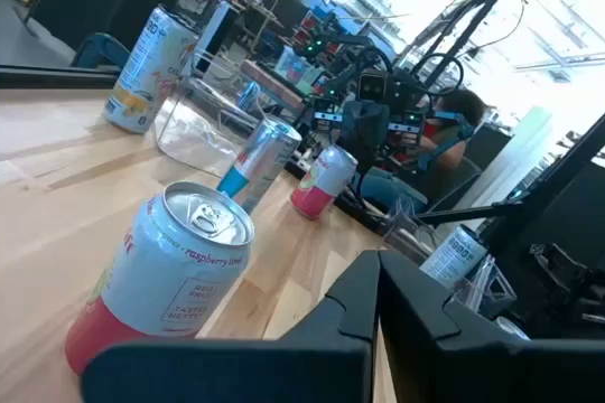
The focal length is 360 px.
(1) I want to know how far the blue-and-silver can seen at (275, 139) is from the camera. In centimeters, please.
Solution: Around 40.3 centimetres
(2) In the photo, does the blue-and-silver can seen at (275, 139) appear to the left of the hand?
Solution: Yes
